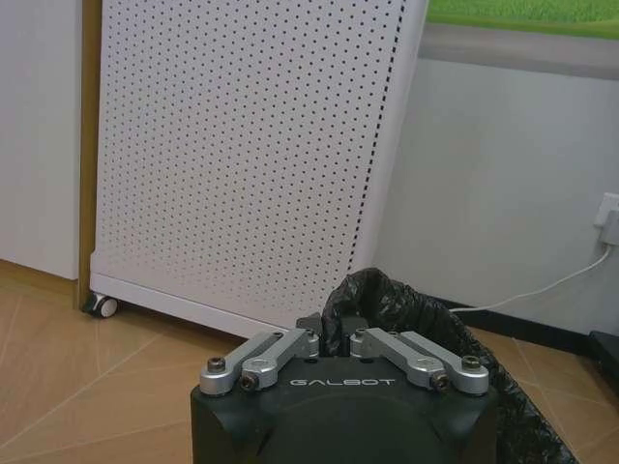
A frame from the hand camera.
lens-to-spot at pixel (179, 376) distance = 68cm
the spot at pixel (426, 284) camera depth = 110cm
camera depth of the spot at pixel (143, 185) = 72cm
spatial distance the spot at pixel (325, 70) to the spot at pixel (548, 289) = 85cm
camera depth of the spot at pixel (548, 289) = 102cm
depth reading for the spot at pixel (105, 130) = 71cm
